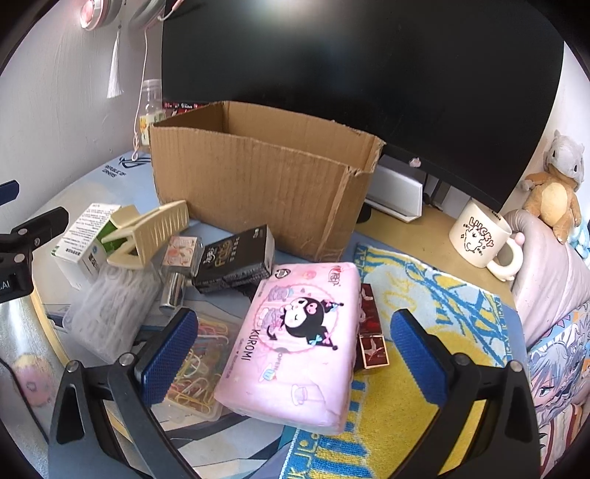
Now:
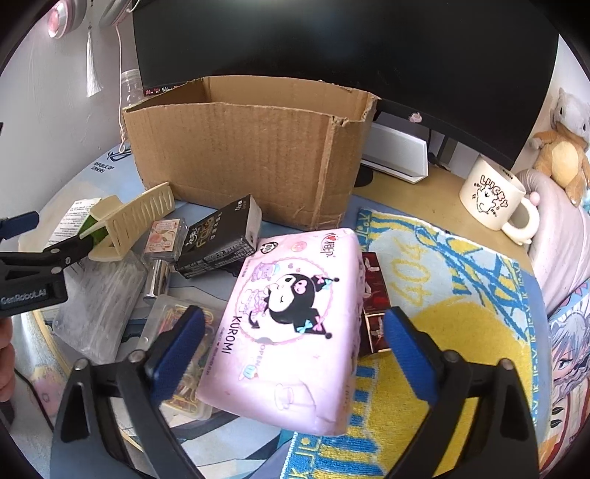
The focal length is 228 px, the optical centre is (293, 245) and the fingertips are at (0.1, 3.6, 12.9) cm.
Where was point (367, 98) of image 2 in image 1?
[374, 142]
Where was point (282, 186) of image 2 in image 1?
[295, 219]
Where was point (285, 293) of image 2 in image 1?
[299, 313]
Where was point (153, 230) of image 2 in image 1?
[171, 244]
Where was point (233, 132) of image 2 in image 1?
[258, 166]
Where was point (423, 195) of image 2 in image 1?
[415, 234]
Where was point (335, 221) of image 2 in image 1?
[337, 255]
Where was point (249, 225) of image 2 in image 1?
[266, 252]
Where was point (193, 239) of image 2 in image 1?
[211, 258]
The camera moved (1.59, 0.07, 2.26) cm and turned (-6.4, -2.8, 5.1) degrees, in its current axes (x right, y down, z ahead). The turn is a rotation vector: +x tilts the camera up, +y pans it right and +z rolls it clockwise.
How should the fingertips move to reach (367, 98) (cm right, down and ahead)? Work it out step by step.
Same point in image 1: (374, 142)
Lens distortion: too large to triangulate
Estimated depth ≈ 21.4 cm
Right of the camera ≈ 8.6 cm
Down from the camera ≈ -17.1 cm
Offset = (right, down, depth) − fingertips = (8.6, -17.1, 21.4) − (0.1, 3.6, 12.9) = (8.5, -20.7, 8.5) cm
Between the fingers? no
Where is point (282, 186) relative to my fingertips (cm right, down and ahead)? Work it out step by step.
Same point in image 1: (295, 219)
Lens distortion: small
Corrected for the turn = (295, 219) rotated by (6.4, 2.8, -5.1) degrees = (303, 192)
Shift in x = 303 − 282 = 21 px
Pixels from centre = 303 − 293 = 10 px
Depth = (focal length × move right − pixels from centre × move ahead) / shift = (228 × 1.59 − 10 × 2.26) / 21 = (362.52 − 22.6) / 21 = 339.92 / 21 = 16.2 cm
Right of the camera = (x − centre x) × depth / focal length = (282 − 293) × 16.2 / 228 = -0.8 cm
Down from the camera = (y − centre y) × depth / focal length = (186 − 245) × 16.2 / 228 = -4.2 cm
Offset = (right, down, depth) − fingertips = (-0.8, -4.2, 16.2) − (0.1, 3.6, 12.9) = (-0.9, -7.8, 3.3) cm
Between the fingers? no
